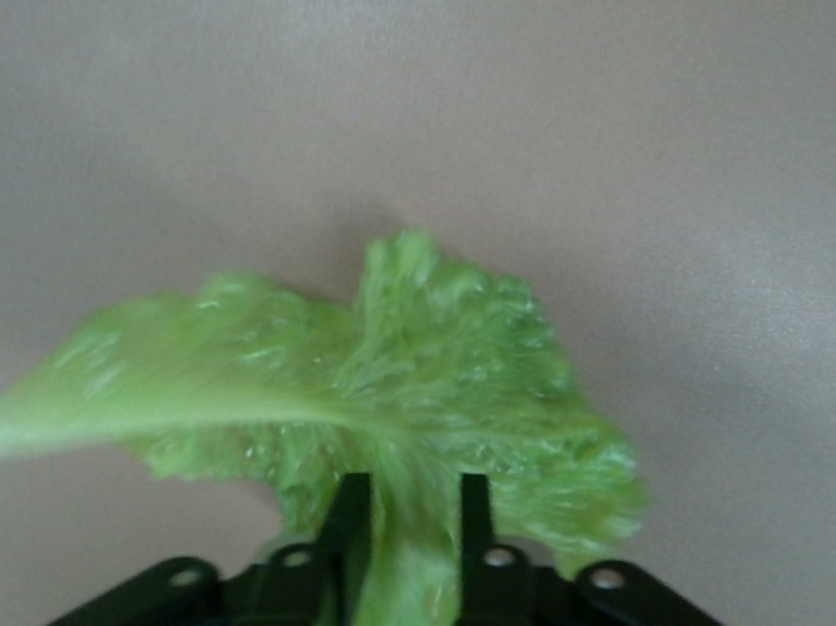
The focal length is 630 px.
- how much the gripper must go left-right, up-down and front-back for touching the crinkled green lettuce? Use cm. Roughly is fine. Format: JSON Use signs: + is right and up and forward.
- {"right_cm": 0, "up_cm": 4, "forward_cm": 1}
